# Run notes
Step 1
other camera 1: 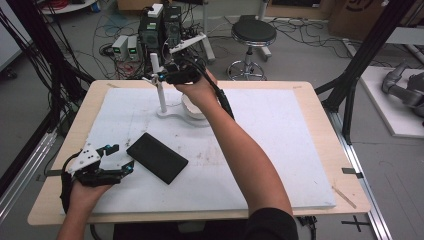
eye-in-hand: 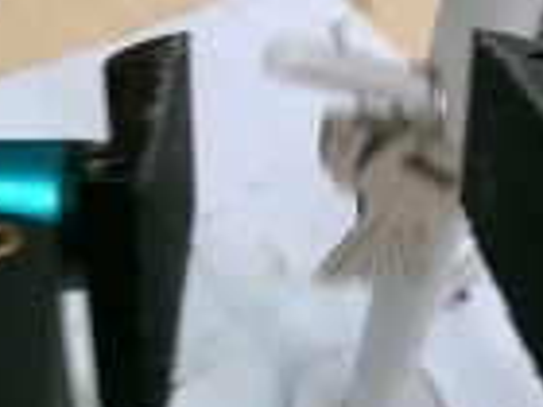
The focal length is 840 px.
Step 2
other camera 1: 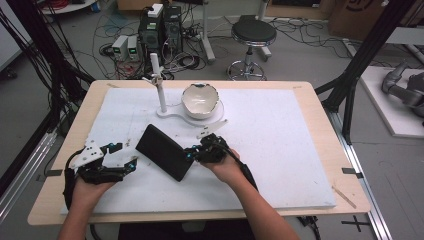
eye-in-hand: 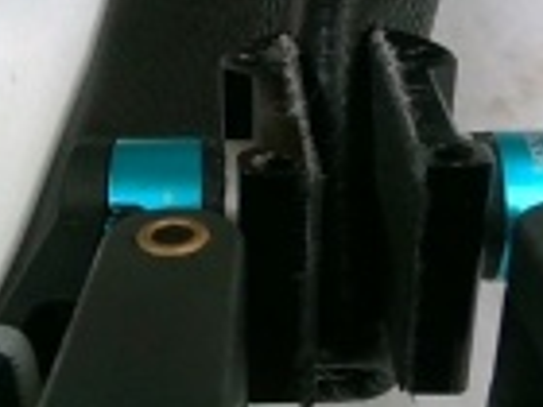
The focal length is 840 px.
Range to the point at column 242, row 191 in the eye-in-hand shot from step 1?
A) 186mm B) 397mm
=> B)
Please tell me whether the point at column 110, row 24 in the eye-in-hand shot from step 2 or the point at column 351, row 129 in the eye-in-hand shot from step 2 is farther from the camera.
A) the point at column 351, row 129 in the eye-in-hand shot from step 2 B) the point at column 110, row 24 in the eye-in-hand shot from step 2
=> B)
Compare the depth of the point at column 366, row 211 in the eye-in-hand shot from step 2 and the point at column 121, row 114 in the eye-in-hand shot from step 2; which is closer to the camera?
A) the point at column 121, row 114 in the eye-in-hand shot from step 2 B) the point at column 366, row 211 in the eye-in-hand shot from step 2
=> B)
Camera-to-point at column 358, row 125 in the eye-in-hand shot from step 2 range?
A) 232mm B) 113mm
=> B)
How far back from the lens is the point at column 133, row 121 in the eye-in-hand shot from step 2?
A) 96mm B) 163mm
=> B)
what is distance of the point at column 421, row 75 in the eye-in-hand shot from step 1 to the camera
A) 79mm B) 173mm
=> B)
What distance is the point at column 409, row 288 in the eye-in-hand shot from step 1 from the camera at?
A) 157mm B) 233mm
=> B)
